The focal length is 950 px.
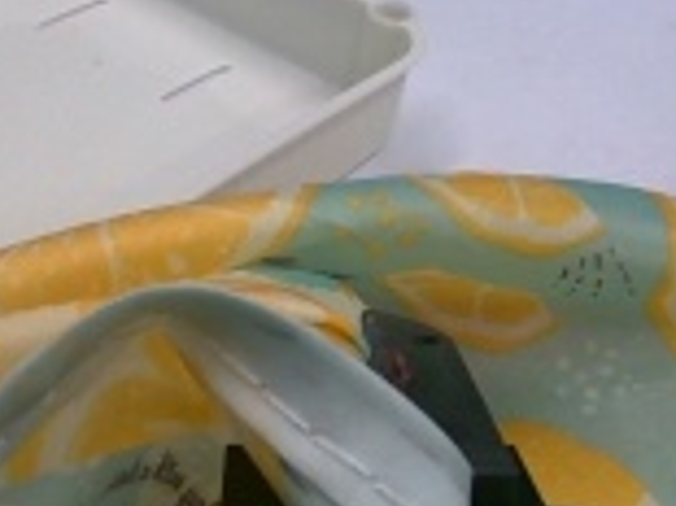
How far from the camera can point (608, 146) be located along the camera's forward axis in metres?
0.365

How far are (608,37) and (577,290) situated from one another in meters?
0.322

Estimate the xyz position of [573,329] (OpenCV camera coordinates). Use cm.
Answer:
(3.3, 1.1, 13.7)

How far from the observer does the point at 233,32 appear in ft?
1.217

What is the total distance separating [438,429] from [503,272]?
0.056 m

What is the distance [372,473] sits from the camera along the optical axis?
3.13 inches

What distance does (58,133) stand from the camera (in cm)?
30.9

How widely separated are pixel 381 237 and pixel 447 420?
4.5 cm

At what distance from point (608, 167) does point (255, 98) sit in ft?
0.425

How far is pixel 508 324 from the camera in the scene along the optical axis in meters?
0.137

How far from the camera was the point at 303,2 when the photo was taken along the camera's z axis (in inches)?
13.62

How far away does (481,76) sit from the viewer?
0.388 meters

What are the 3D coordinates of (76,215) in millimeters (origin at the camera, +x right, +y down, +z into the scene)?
(-79, -11, 282)

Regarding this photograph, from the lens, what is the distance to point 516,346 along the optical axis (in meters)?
0.137

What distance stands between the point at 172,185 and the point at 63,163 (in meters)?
0.035

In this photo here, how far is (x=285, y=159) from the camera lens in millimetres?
273

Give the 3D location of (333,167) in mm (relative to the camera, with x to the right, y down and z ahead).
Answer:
(-2, -27, 308)
